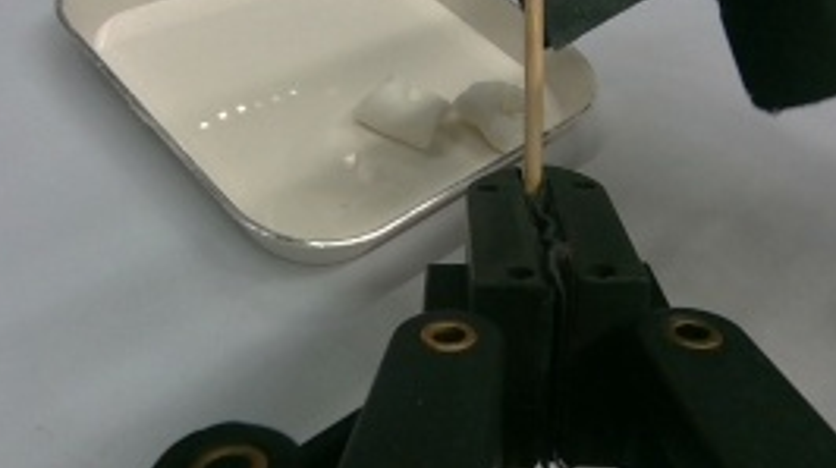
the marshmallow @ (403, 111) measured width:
1.0 inches
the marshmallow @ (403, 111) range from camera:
9.4 inches
